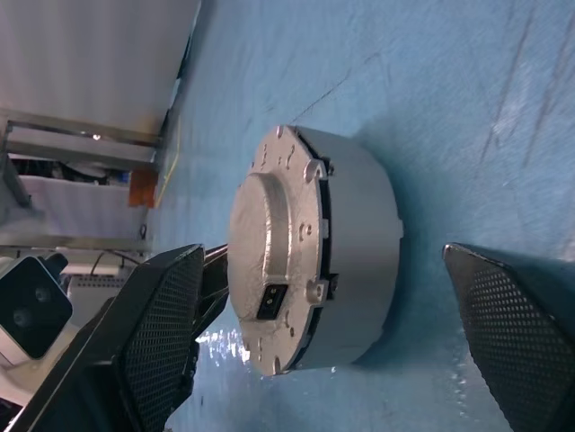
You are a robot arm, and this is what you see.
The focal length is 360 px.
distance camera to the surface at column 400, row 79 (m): 0.136
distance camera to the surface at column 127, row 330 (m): 0.061
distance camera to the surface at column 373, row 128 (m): 0.148
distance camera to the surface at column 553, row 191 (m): 0.084
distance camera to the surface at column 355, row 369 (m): 0.141
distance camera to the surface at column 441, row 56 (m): 0.118
